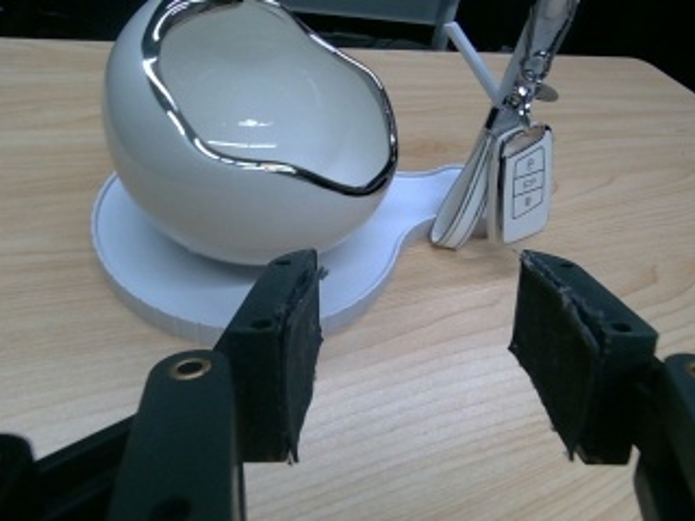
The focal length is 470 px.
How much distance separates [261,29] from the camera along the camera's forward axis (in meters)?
0.244

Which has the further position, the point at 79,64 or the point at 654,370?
the point at 79,64

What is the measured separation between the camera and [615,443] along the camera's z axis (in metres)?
0.074

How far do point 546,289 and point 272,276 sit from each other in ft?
0.171

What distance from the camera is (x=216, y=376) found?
0.067 meters

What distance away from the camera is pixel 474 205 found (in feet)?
0.898

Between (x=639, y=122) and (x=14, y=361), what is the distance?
562 mm

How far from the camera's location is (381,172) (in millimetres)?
223

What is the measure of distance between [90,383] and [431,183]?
0.228 meters

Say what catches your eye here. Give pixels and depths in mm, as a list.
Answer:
- white car key fob (522,183): 259 mm

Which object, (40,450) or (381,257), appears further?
(381,257)

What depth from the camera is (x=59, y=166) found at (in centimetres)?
29.1

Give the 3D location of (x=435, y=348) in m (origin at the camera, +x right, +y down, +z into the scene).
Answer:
(0.046, 0.046, 0.242)

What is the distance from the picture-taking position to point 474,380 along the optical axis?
9.15 inches

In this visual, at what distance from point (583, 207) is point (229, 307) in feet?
0.906

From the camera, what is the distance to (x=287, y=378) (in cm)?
7.6

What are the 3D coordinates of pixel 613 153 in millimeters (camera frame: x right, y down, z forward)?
(247, -100, 421)

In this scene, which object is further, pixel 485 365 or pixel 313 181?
pixel 485 365
